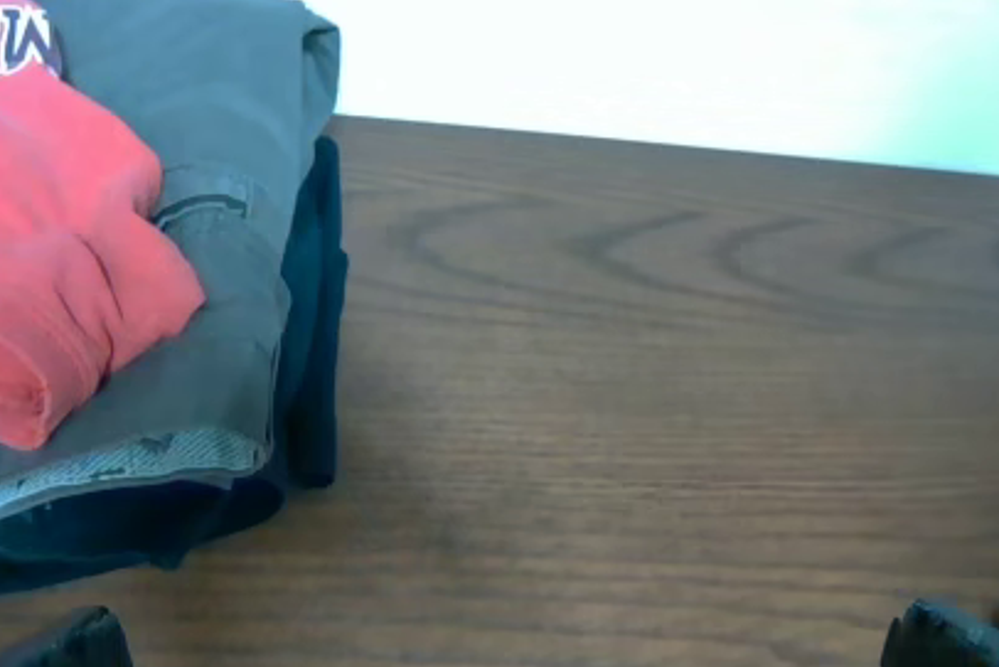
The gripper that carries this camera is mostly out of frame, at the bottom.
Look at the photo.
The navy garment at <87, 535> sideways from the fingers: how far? Maybe 6 inches left.
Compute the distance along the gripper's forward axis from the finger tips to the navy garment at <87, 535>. 6 inches or so.
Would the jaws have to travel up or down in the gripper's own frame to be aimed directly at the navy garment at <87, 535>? Move the gripper down.
